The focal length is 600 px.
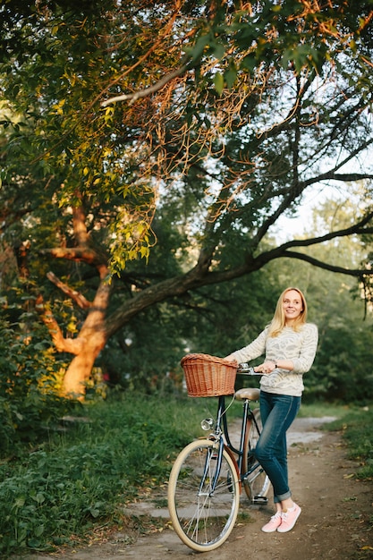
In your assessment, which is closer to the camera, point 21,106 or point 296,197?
point 21,106

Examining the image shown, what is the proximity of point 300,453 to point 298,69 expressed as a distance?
22.7 ft

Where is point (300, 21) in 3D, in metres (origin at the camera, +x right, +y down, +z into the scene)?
(0.80, -1.81, 4.20)

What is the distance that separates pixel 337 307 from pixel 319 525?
72.7ft

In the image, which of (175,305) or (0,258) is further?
(175,305)

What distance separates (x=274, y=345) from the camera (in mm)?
4922

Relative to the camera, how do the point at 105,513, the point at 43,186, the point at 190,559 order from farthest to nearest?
the point at 43,186 > the point at 105,513 > the point at 190,559

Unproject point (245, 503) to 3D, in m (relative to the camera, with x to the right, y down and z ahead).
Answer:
(0.55, 2.07, 5.56)

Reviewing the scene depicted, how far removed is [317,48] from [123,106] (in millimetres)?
2231

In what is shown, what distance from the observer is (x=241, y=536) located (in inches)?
185

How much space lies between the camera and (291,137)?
7824 mm

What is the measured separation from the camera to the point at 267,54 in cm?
421

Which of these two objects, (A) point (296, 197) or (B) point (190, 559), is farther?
(A) point (296, 197)

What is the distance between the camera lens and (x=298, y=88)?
6590 millimetres

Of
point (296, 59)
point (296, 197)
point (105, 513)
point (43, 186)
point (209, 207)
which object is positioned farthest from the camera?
point (43, 186)

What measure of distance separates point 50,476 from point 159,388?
11110 mm

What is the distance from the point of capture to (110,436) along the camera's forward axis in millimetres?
7547

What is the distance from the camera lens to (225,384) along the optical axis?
427 centimetres

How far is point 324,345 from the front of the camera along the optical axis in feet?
84.4

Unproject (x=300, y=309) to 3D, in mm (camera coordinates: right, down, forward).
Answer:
(938, 240, 4941)

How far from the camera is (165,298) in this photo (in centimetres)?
1259

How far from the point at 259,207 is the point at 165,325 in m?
8.07

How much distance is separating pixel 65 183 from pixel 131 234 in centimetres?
139
